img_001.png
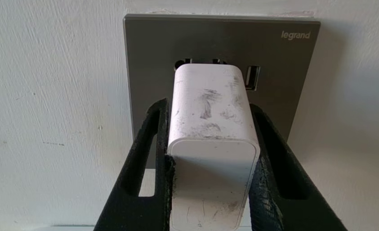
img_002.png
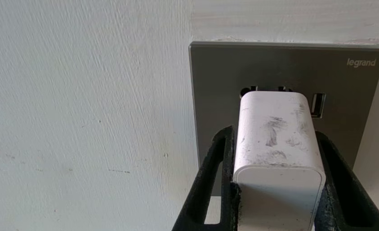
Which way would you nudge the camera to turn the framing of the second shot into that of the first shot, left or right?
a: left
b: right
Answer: b
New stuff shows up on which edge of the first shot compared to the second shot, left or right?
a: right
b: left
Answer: a
